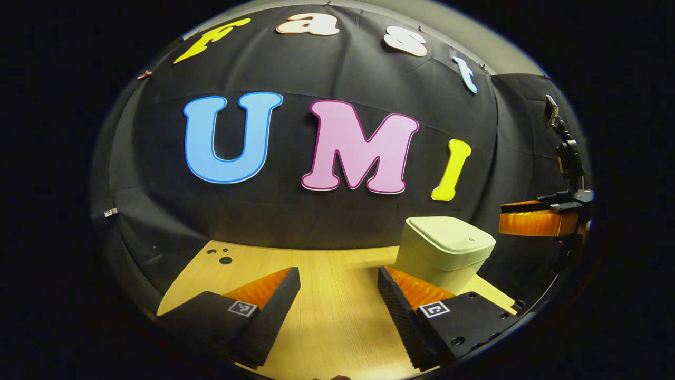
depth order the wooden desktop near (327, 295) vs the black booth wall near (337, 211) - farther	the black booth wall
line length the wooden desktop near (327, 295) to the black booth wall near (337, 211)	31 centimetres
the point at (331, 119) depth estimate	44 centimetres
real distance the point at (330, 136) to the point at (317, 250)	49 centimetres
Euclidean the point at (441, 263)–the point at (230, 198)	60 centimetres
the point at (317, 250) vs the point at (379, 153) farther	the point at (317, 250)
